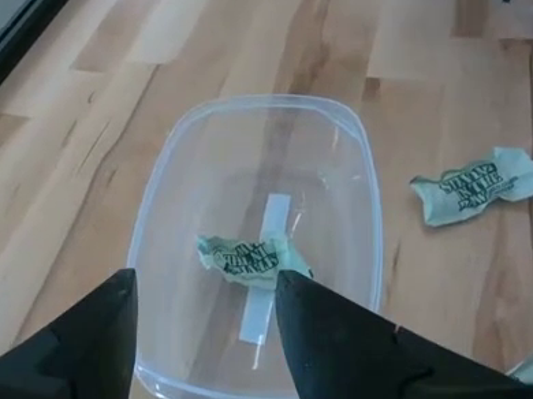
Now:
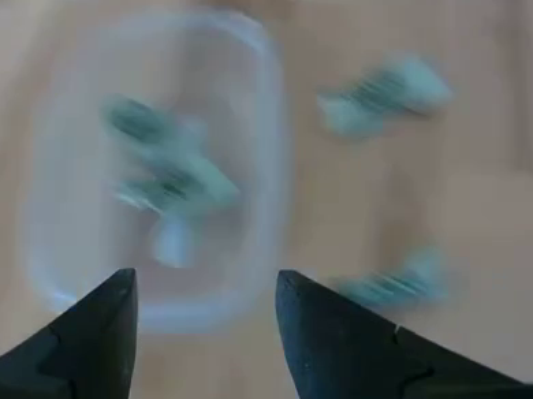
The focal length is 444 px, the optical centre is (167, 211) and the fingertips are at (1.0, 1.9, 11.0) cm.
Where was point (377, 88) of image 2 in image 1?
[469, 175]
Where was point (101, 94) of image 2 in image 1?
[193, 168]
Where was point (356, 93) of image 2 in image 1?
[445, 179]
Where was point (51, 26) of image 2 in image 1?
[147, 98]
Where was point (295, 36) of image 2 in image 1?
[383, 123]
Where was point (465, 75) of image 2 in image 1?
out of view
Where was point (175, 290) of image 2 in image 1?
[259, 374]
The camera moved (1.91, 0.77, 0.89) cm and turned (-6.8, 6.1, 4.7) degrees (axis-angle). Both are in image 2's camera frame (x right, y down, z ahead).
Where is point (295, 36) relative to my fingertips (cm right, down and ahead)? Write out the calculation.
Same point in image 1: (383, 123)
Lens distortion: small
Corrected for the turn = (383, 123) rotated by (6.8, -6.1, -4.7) degrees = (323, 56)
Shift in x = 323 − 295 = 28 px
Pixels from centre = 323 − 167 = 156 px
Depth = (focal length × move right − pixels from centre × move ahead) ÷ shift = (444 × 1.91 − 156 × 0.89) ÷ 28 = (848.04 − 138.84) ÷ 28 = 709.2 ÷ 28 = 25.3 cm
Right of the camera = (x − centre x) × depth ÷ focal length = (295 − 167) × 25.3 ÷ 444 = 7.3 cm
Down from the camera = (y − centre y) × depth ÷ focal length = (36 − 211) × 25.3 ÷ 444 = -10.0 cm
From the fingertips = (right, down, depth) − fingertips = (7.3, -10.0, 25.3) − (1.0, 1.9, 11.0) = (6.3, -11.9, 14.3) cm
Between the fingers? no
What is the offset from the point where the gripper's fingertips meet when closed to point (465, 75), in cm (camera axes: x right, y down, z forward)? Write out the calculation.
Same point in image 1: out of view, so can't triangulate
Estimated depth ≈ 21.8 cm
Right of the camera ≈ 14.8 cm
Down from the camera ≈ -6.8 cm
From the fingertips = (right, down, depth) − fingertips = (14.8, -6.8, 21.8) − (1.0, 1.9, 11.0) = (13.8, -8.7, 10.8) cm
Between the fingers? no
